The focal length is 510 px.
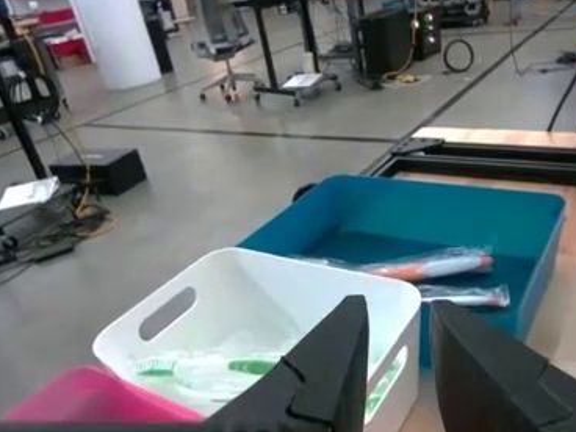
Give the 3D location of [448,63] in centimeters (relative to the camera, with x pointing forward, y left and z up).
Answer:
(449.6, -146.2, 138.9)

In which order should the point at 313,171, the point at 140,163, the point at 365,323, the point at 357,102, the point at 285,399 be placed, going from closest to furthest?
the point at 285,399 → the point at 365,323 → the point at 313,171 → the point at 140,163 → the point at 357,102

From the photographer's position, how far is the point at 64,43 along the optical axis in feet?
20.629

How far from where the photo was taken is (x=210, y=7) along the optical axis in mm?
4555

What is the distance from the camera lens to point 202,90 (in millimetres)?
5396

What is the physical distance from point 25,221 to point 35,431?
11.168ft

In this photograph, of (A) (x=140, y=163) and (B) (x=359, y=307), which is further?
(A) (x=140, y=163)

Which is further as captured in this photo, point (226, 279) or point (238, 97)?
point (238, 97)

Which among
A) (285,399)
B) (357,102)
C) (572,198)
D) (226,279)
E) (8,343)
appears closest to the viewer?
(285,399)

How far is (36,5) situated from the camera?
5829 mm

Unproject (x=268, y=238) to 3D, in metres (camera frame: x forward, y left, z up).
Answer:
(0.493, 0.017, -0.022)

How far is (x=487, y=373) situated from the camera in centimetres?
6.9

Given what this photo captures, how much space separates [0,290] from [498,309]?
102.36 inches

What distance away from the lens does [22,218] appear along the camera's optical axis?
309.7 cm

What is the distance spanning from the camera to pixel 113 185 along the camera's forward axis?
3.256m

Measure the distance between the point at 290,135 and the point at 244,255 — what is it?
10.753ft

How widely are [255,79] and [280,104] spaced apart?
1.708 feet

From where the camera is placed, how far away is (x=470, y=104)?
3.532 meters

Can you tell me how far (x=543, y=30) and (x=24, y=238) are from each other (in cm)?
496.5

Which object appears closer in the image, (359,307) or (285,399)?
(285,399)

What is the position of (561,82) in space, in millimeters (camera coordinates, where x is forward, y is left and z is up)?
(3589, -2045, 1008)

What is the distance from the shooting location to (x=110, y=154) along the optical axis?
338.1 cm

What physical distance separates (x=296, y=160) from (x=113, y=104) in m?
2.968
